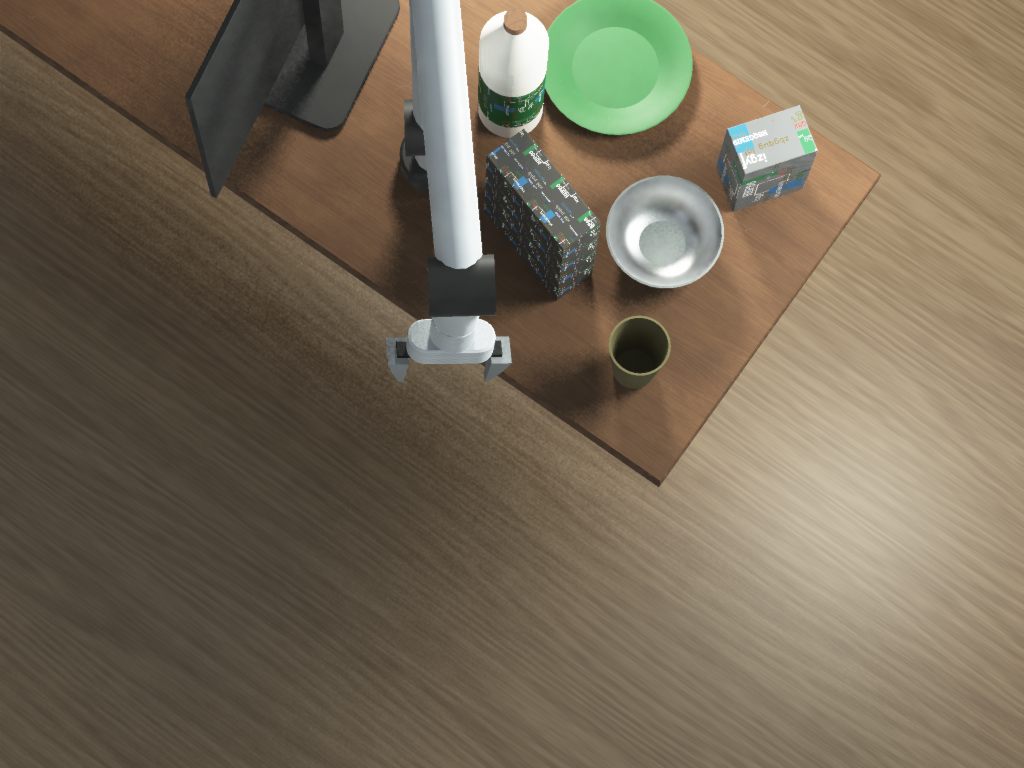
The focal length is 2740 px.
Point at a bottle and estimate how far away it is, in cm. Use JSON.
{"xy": [512, 72], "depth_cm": 345.7}
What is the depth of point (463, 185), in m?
3.247
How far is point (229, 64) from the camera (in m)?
3.274
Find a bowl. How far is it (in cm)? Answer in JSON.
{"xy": [664, 232], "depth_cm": 365.2}
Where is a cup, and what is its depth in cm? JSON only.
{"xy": [638, 350], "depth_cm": 361.0}
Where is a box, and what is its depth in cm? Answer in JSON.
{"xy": [540, 214], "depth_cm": 342.2}
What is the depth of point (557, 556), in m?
4.318
